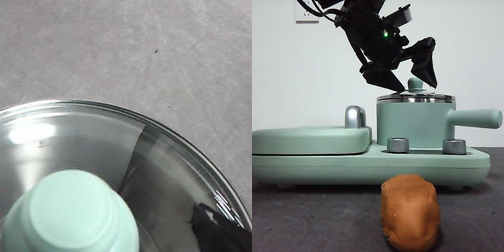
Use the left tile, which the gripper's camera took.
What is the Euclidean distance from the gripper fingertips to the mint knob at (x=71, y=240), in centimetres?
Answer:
2.0 centimetres in a straight line.
